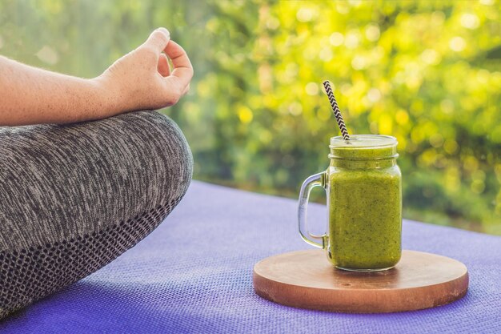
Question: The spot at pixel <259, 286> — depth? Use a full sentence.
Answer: Measured from the camera, the spot at pixel <259, 286> is 1.119 m away.

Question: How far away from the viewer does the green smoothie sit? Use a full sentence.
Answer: The green smoothie sits 1.086 m from the camera.

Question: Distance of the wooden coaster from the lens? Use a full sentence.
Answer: The wooden coaster is at a depth of 1.050 m.

